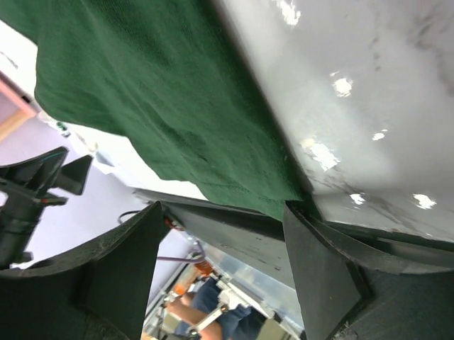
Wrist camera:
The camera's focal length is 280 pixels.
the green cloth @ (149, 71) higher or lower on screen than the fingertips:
higher
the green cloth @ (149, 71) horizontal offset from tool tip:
left 3 cm
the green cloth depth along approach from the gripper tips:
3 cm
